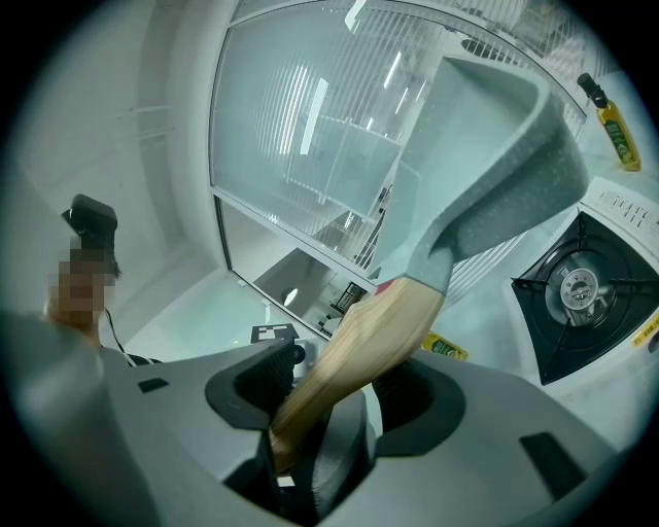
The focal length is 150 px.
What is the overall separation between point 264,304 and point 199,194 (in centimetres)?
116.3

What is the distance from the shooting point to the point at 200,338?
3.444 ft

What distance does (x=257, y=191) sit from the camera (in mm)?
777

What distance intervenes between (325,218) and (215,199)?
0.934 metres

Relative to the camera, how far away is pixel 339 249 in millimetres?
779

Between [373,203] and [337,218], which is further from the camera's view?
[337,218]

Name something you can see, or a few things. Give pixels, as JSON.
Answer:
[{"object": "black burner", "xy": [579, 285]}, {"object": "handle", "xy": [360, 345]}, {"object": "pan", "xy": [505, 174]}]

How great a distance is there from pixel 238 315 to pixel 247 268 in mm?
767

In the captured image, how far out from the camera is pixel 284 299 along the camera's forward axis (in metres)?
3.730

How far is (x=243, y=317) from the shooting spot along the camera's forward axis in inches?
51.22

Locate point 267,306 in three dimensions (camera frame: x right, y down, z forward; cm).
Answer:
(-63.5, 40.4, 145.1)

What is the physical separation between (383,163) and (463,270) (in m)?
0.519

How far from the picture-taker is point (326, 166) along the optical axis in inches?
22.25

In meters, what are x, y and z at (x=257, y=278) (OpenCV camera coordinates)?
(-0.947, 0.169, 1.896)

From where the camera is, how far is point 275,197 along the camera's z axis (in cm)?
75.2

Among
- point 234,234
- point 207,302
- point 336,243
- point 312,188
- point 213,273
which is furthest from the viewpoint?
point 234,234

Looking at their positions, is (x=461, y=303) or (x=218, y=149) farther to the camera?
(x=218, y=149)

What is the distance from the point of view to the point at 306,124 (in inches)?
19.04
